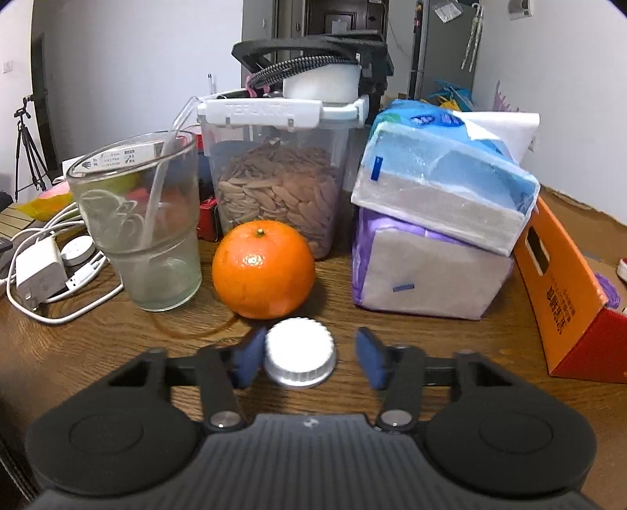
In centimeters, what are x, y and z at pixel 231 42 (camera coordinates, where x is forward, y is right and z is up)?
(178.3, -63.4, 173.5)

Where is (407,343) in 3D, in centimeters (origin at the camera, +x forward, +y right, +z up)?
(17.7, 6.2, -5.3)

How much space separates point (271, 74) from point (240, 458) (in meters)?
0.213

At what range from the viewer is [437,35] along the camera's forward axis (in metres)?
1.846

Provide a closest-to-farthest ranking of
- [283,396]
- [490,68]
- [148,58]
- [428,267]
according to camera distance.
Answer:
[283,396] < [428,267] < [490,68] < [148,58]

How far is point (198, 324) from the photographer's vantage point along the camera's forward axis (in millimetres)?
180

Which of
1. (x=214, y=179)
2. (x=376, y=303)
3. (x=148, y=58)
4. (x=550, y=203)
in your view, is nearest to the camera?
(x=376, y=303)

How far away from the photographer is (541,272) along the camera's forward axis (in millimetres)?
195

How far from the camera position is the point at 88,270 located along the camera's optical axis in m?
0.201

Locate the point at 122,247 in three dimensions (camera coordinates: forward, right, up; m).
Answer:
(0.149, -0.113, 0.008)

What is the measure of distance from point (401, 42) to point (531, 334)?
14.879ft

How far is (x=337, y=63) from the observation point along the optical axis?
0.169 metres

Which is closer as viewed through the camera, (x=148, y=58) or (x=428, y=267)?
(x=428, y=267)

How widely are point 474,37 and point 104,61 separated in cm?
352.7

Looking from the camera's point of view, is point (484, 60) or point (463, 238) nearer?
point (463, 238)

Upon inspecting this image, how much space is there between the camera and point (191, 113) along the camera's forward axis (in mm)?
175

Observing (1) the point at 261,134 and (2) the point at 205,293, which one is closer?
(1) the point at 261,134

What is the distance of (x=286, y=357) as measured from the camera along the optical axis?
5.86 inches

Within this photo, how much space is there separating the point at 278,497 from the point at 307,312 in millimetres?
158

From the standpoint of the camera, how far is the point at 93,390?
58mm

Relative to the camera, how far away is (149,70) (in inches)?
75.39

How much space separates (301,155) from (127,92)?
299.2cm

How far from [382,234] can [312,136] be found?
2.94 inches
